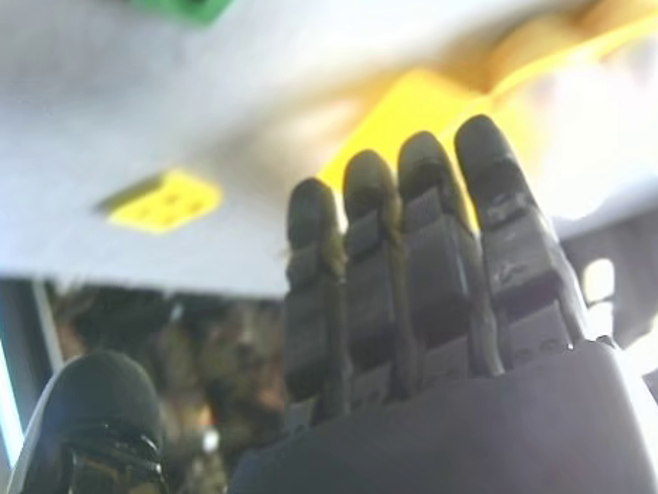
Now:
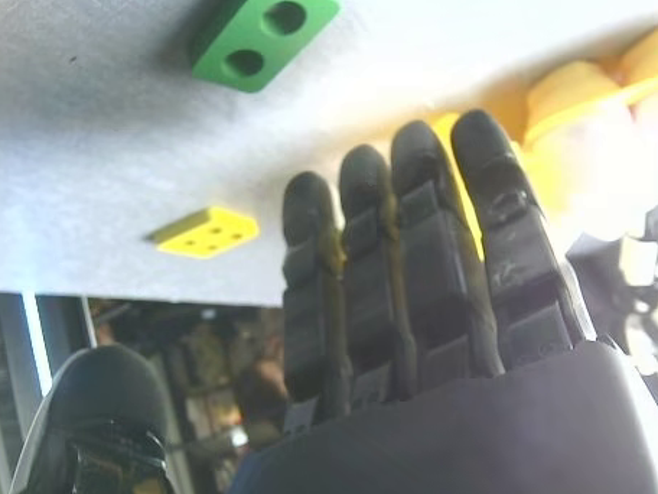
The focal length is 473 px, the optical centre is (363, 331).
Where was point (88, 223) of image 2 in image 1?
[32, 187]
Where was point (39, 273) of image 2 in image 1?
out of view
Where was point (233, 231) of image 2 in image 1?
[191, 200]
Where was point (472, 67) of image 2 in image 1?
[434, 17]
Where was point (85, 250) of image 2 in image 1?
[32, 220]
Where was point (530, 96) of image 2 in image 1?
[497, 51]
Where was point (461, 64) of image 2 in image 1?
[422, 13]
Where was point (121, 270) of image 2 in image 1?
[73, 246]
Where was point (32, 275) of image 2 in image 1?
out of view
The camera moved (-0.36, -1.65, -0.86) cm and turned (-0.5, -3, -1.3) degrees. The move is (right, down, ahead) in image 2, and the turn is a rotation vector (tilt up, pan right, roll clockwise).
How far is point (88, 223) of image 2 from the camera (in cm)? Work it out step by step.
Same point in image 1: (32, 187)
Lens distortion: small
Corrected for the turn = (32, 187) rotated by (0.5, 3, 1.3) degrees = (70, 180)
Shift in y = 180 - 223 = -43 px
Pixels from centre = 180 - 331 = -151 px
Depth = (focal length * move down - pixels from centre * move ahead) / shift = (473 * (-1.65) - (-151) * (-0.86)) / (-43) = (-780.45 - 129.86) / (-43) = -910.31 / (-43) = 21.2 cm
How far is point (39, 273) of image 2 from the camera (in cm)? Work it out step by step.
Same point in image 1: out of view, so can't triangulate
Depth by eye: about 24.4 cm
